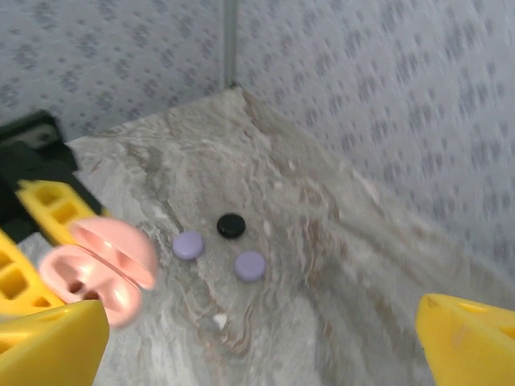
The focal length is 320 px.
- From where this photo was taken, how far away is the black puck seen at <231, 223>? Report lengths in centimeters.
- 53.9cm
- Teleop here, how wide is the lilac puck seen at <249, 267> so I can set the jaws? Report lengths in centimeters.
- 4.7cm
- What's the spatial distance between the black puck seen at <231, 223> and the lilac puck seen at <249, 267>? Report lengths in centimeters.
- 9.0cm
- Can I get the width of the black puck seen at <231, 223>? Report lengths in centimeters.
- 4.8cm
- I want to know how far the lilac puck seen at <249, 267> is from the camera. Report lengths in centimeters.
- 48.4cm
